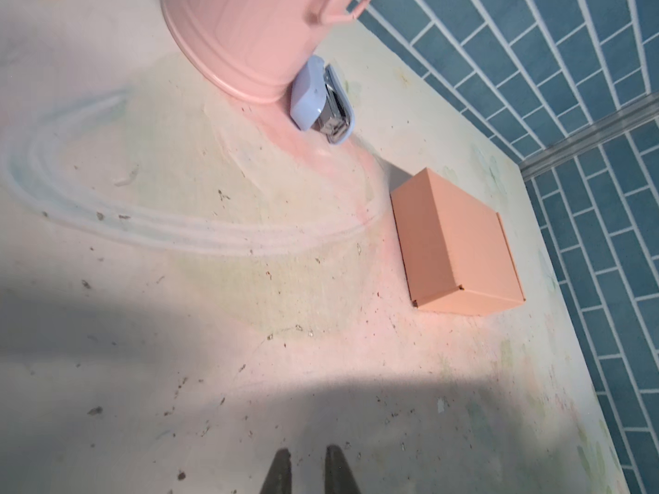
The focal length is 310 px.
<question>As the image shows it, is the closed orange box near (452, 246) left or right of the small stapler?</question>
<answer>Right.</answer>
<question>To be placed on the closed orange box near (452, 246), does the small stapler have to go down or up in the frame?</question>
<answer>Down.</answer>
